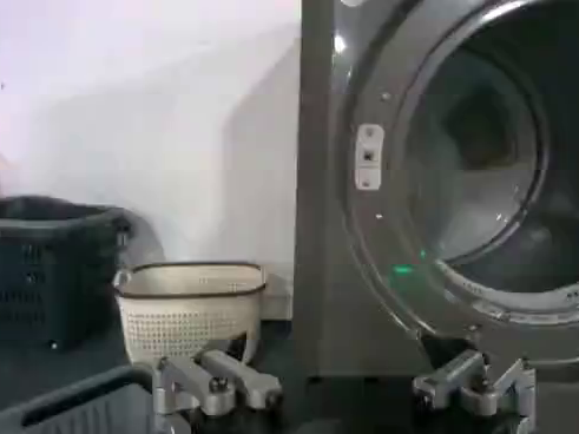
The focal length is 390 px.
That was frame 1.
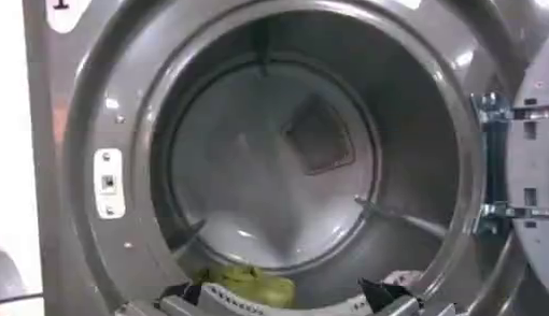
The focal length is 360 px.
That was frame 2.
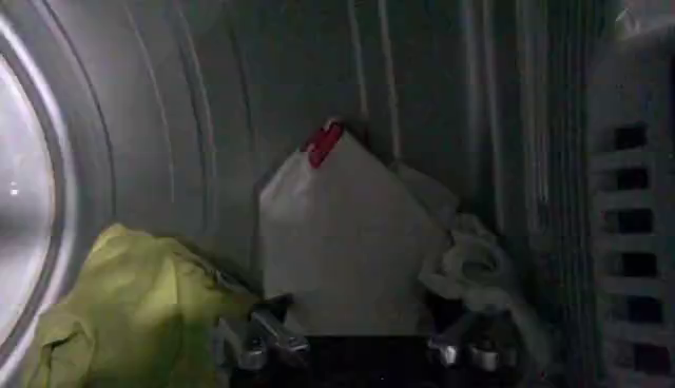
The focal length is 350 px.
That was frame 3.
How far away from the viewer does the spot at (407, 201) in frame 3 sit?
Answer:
About 161 mm from the camera.
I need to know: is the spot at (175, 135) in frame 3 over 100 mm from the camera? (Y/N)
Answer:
Y
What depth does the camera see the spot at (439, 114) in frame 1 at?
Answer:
That's 93 mm.
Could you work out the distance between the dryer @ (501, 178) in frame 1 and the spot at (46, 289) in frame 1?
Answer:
It's about 111 mm.
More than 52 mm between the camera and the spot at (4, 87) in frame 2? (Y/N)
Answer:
Y
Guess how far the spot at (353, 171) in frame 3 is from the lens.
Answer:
It's 164 mm away.
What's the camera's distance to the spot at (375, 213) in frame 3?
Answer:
About 163 mm from the camera.
